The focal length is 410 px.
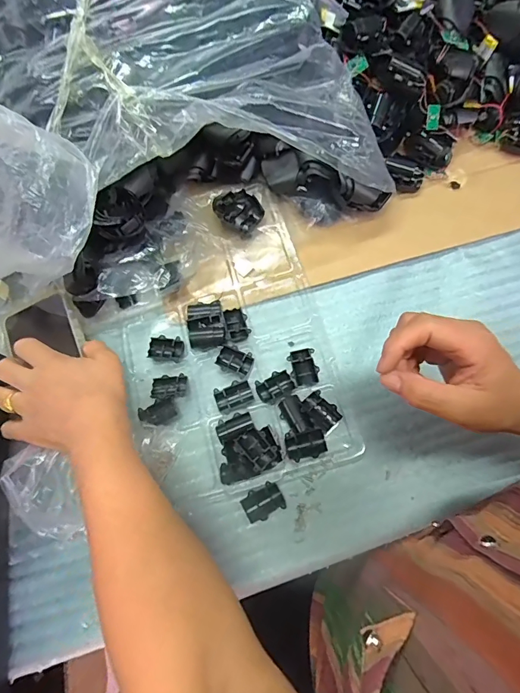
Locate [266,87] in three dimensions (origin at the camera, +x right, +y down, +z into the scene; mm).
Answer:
(7, -274, 432)

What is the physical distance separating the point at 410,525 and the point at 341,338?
19.3 centimetres

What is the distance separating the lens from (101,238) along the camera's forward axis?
0.45m

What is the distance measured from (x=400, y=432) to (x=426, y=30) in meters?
0.48

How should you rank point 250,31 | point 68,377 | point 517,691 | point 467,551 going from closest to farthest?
point 517,691 < point 467,551 < point 68,377 < point 250,31

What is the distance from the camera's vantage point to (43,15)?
1.270 feet

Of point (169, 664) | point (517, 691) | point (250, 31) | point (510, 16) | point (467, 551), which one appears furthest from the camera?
point (510, 16)

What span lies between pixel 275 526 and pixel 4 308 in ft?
1.28

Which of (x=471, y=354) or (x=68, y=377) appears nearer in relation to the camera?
(x=471, y=354)

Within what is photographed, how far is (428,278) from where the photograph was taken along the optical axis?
465mm

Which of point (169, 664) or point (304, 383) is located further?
point (304, 383)

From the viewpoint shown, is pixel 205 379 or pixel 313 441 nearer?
pixel 313 441

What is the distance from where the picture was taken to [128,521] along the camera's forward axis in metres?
0.29

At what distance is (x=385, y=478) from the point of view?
394 millimetres

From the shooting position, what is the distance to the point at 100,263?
450 mm

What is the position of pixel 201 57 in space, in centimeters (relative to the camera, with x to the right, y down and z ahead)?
(-5.8, -28.5, 40.3)

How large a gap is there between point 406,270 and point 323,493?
0.27m

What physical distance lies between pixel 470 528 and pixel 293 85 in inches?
17.52

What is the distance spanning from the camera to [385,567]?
31.5 cm

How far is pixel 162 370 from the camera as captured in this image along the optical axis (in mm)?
440

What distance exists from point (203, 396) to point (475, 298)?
0.31 m

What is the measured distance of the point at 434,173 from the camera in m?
0.52

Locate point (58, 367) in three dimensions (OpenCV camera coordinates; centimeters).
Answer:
(-18.4, 1.9, 37.4)
